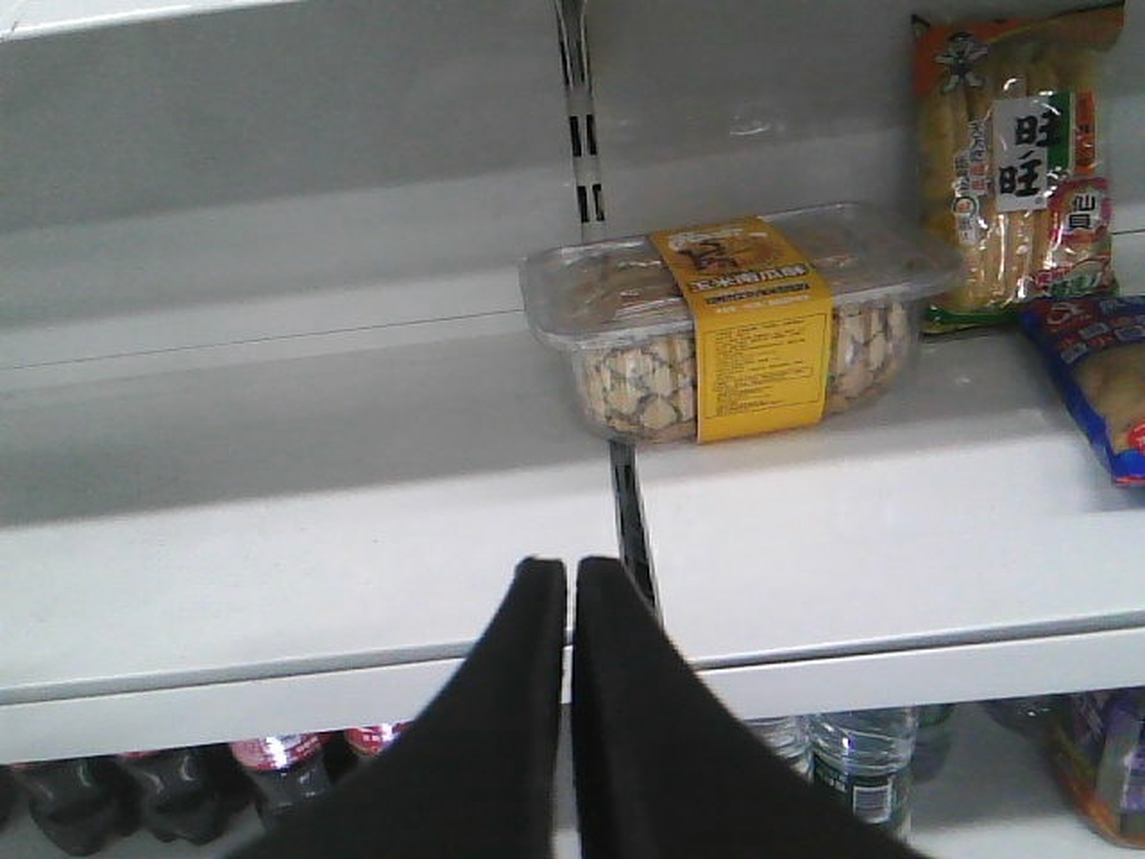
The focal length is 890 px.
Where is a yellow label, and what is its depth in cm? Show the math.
Pixel: (757, 296)
Opposite edges: (696, 337), (832, 304)
Size in pixels = √((832 - 696)² + (337 - 304)²) = 140 px
Real size ≈ 7.7 cm
Distance = focal length × real size / size in pixels = 890 × 7.7 / 140 = 49.0 cm
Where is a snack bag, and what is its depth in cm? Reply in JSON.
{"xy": [1011, 183], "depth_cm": 62.3}
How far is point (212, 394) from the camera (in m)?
0.666
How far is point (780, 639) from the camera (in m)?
0.388
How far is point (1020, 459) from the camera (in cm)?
48.7
